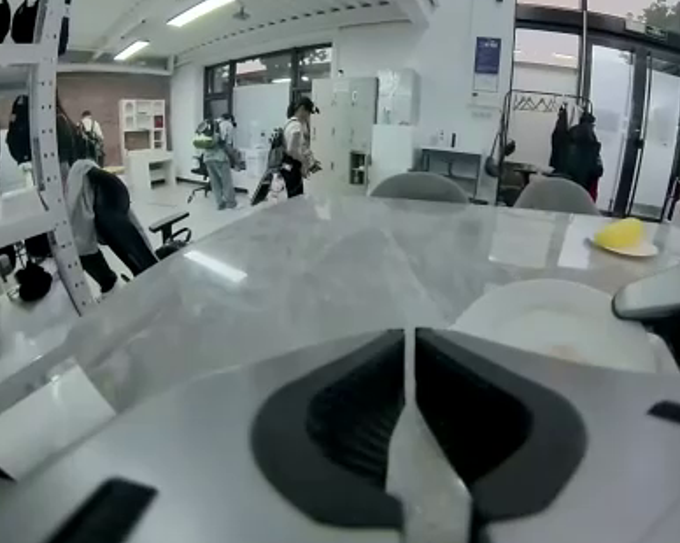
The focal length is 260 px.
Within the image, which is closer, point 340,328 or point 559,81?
point 340,328

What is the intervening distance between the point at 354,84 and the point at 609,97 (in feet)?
10.978

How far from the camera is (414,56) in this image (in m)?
2.497

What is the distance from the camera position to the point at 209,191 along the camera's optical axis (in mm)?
4842

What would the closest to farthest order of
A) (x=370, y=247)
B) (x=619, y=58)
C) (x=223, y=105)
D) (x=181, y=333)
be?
(x=181, y=333) < (x=370, y=247) < (x=619, y=58) < (x=223, y=105)

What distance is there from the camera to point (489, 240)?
42.7cm

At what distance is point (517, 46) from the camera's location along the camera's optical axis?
1.969m

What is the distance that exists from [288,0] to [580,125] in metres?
3.778

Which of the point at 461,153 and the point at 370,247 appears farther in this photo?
the point at 461,153

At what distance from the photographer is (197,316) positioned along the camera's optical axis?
297 millimetres

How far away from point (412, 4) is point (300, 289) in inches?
128.69

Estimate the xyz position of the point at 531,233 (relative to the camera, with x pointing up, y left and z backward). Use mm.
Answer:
(60, -380, -437)

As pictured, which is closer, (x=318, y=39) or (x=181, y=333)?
(x=181, y=333)

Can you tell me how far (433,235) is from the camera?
1.506ft

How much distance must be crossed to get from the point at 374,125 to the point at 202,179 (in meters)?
3.960

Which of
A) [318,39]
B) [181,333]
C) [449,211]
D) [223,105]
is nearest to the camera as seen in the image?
[181,333]

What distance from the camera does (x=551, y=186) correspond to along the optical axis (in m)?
0.769

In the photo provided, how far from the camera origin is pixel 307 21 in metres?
2.883

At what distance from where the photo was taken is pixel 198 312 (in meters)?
0.301

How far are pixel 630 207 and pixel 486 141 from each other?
2306mm

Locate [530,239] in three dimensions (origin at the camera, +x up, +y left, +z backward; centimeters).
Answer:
(4.7, -35.6, -41.7)

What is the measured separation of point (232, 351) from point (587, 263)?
505mm

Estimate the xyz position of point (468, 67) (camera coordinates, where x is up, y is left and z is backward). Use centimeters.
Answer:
(239.3, -143.5, -224.6)
